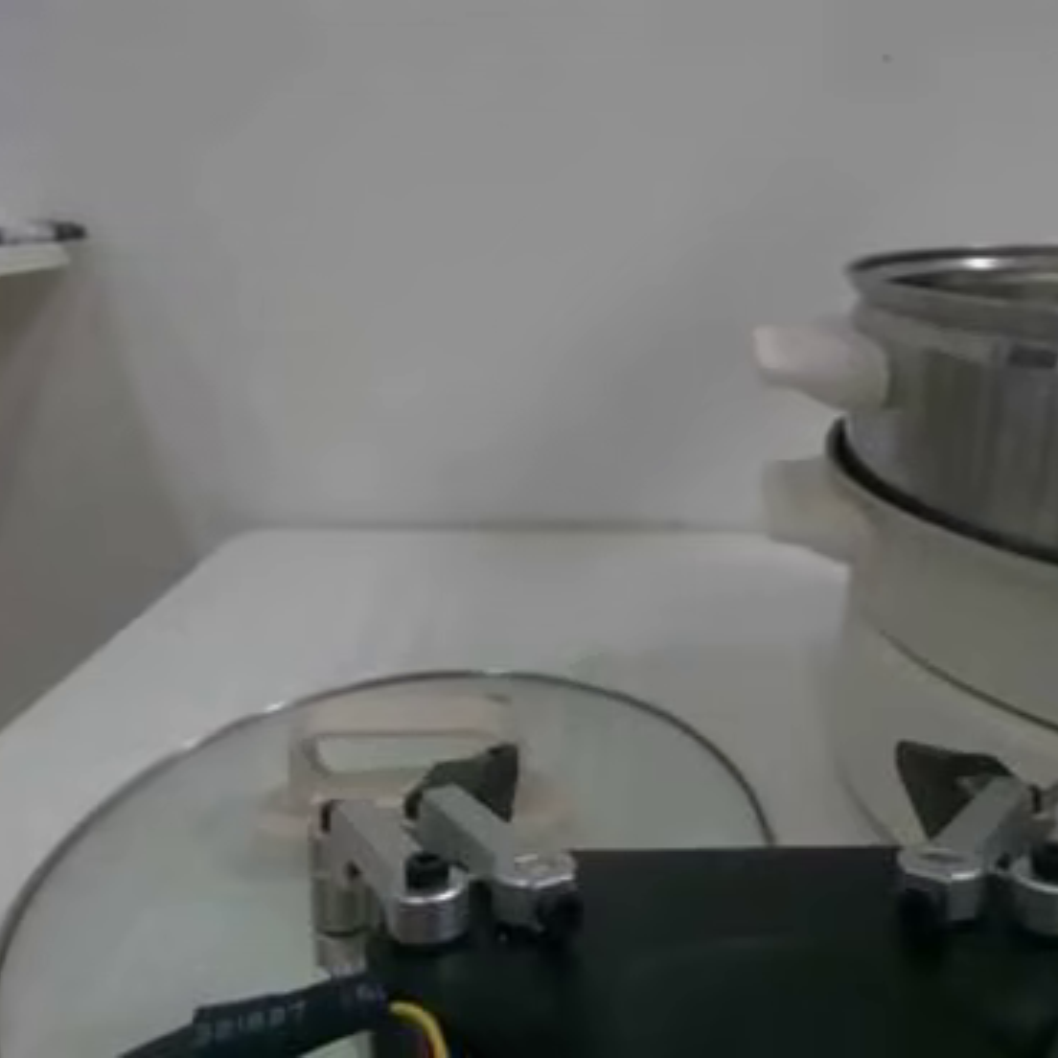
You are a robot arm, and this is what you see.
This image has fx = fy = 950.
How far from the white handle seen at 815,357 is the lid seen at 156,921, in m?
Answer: 0.317 m.
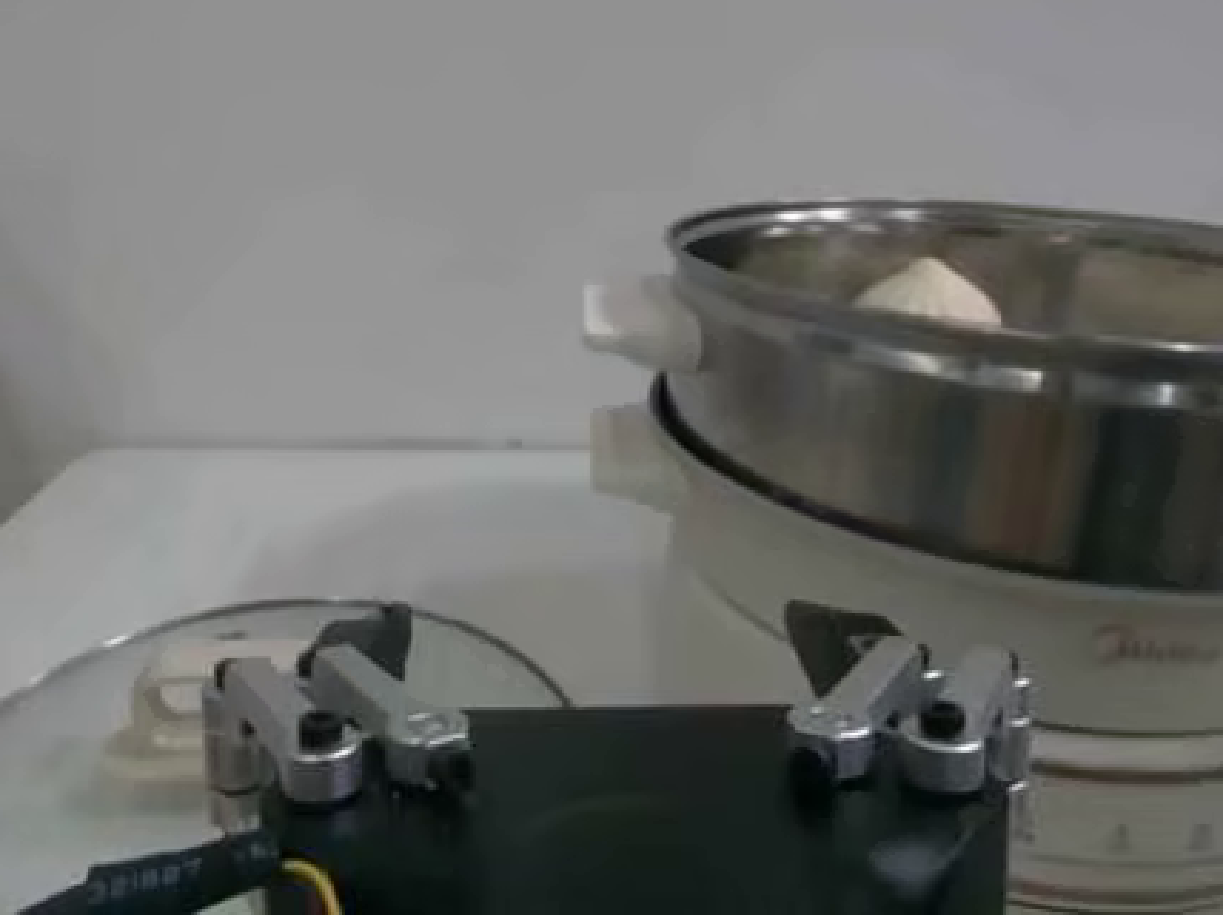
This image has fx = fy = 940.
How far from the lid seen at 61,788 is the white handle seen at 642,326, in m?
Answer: 0.307 m.
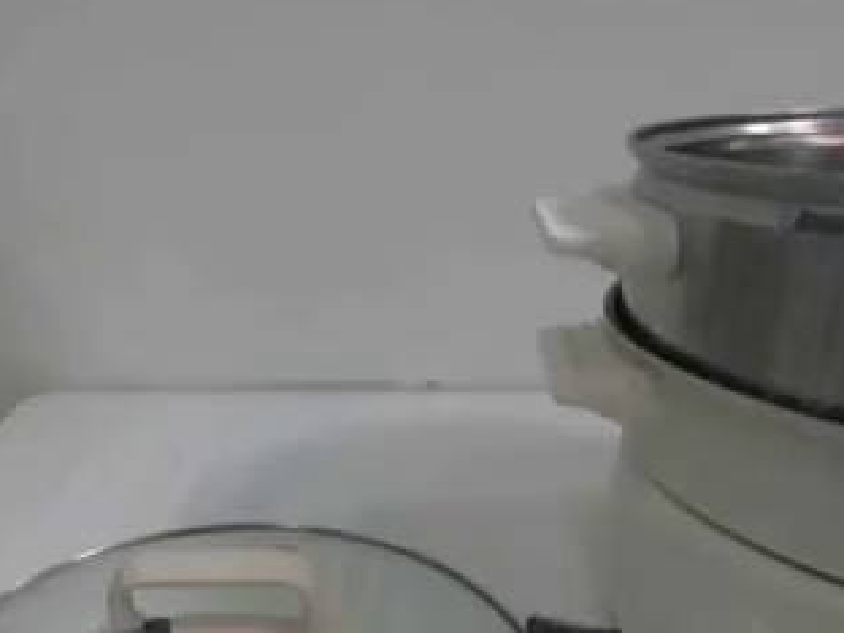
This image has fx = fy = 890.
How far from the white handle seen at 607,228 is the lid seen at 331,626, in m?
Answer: 0.191 m.
